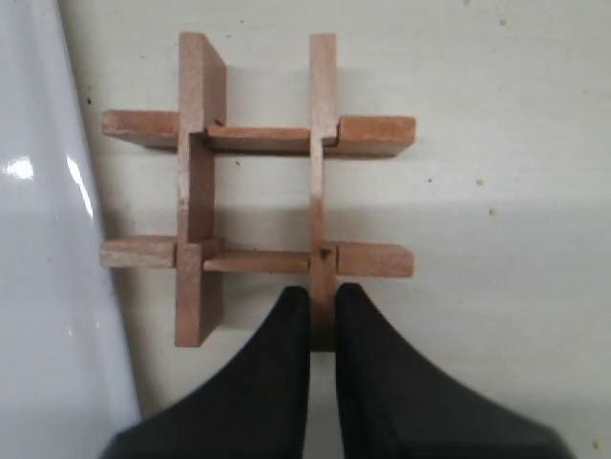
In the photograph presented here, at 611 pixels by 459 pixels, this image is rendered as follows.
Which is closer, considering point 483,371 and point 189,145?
point 189,145

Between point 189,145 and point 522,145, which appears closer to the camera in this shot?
point 189,145

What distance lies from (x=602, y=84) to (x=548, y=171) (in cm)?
2.9

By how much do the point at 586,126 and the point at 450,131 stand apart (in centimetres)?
3.8

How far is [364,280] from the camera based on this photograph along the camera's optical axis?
0.14 meters

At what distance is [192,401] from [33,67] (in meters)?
0.12

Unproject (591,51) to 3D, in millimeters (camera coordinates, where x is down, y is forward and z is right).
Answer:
(-45, 135, 82)

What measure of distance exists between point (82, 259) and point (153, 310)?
0.081 ft

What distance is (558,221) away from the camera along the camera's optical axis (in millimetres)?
135

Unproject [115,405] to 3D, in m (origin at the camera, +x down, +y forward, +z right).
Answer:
(0.055, 0.133, -0.053)

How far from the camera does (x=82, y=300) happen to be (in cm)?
13.6

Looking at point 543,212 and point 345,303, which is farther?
point 543,212

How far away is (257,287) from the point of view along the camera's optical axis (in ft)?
0.45

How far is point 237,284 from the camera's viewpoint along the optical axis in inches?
5.37

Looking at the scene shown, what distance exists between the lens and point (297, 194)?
136 mm

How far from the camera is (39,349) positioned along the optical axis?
0.447 feet

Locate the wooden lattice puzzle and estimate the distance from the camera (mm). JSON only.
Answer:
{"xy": [199, 190], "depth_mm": 122}

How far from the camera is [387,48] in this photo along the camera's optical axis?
13.7 cm
